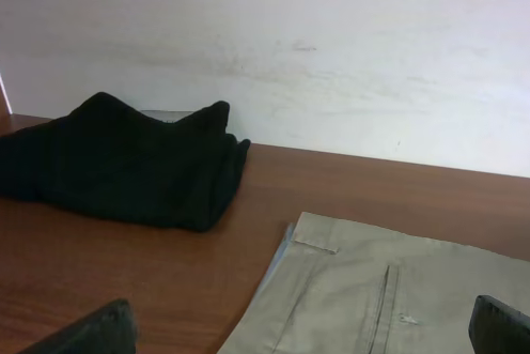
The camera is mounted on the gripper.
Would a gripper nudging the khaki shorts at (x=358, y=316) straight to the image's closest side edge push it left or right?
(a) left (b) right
(b) right
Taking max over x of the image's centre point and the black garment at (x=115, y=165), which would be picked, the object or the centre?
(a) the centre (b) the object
(a) the centre
